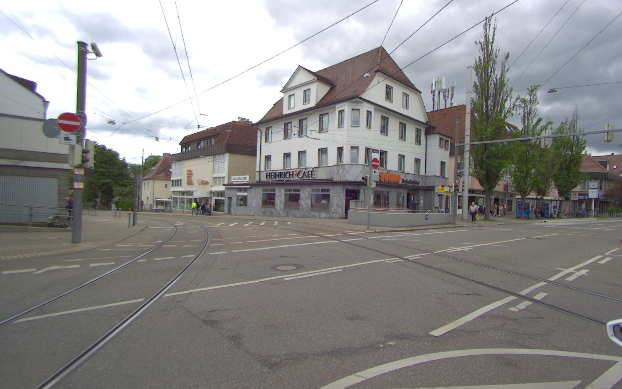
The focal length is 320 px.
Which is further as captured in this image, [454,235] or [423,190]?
[423,190]

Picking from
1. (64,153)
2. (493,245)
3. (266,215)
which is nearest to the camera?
(493,245)

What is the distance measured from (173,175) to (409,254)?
176 feet

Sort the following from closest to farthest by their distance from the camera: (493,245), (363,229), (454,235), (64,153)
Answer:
1. (493,245)
2. (454,235)
3. (363,229)
4. (64,153)

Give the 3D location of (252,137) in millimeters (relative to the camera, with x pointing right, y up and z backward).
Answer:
(-8499, 7970, -44636)

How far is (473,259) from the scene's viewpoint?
7.84 m

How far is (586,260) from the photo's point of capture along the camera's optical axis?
806 centimetres

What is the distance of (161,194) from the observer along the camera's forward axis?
6518 centimetres

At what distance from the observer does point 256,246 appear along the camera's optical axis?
9.41 meters

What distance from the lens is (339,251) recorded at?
8.84 m

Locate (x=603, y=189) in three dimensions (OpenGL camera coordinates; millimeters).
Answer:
(53116, 1248, -58442)

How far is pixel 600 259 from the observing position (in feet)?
26.5

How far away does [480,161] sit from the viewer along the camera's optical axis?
29693 mm

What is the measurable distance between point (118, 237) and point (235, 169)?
31.7 meters

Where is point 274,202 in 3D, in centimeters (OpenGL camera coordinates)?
(-401, -58, -3298)

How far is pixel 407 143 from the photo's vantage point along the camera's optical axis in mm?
31612

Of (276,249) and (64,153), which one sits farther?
(64,153)

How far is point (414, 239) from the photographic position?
11.4 metres

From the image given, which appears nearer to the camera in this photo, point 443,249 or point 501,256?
point 501,256

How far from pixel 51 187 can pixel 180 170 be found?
37128 mm

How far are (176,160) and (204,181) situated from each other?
1227 cm

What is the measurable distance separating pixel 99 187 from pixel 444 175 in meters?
80.2

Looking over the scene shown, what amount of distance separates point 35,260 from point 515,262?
1082 centimetres
